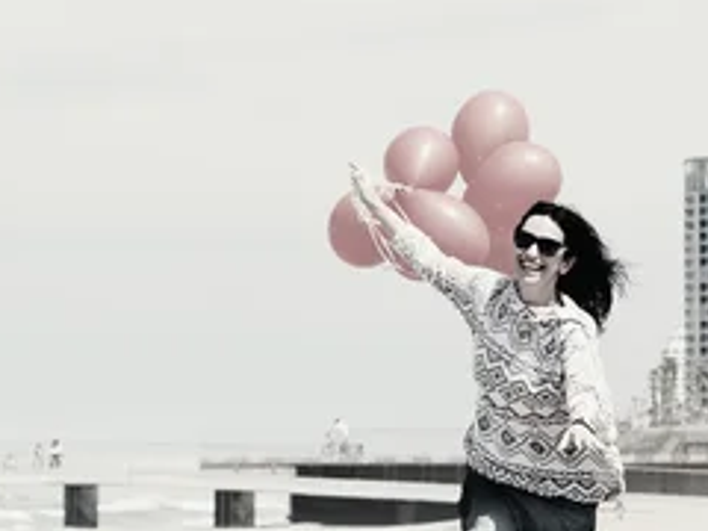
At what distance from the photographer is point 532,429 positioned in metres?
8.44

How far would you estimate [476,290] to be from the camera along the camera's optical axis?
8713 mm

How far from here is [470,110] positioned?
1516cm

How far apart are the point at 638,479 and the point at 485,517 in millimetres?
47274

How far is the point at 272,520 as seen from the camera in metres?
74.4

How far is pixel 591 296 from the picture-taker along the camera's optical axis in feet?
28.5

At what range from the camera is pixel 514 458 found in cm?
844

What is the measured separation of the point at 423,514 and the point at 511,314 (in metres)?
50.5

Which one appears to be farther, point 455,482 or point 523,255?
point 455,482

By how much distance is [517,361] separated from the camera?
8.50 metres

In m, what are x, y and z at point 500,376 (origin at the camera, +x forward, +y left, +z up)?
(8.53, -0.48, -0.36)

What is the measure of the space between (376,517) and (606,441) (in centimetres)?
5505

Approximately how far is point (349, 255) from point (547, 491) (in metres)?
6.31

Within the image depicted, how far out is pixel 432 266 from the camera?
8856mm

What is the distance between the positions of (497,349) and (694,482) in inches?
1831

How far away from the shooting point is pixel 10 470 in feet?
204

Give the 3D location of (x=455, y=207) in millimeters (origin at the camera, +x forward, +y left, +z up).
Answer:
(14261, -560, 317)

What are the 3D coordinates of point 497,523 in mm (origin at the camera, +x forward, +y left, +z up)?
(8434, -466, -841)

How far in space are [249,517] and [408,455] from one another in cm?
1057

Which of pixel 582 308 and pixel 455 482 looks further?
pixel 455 482
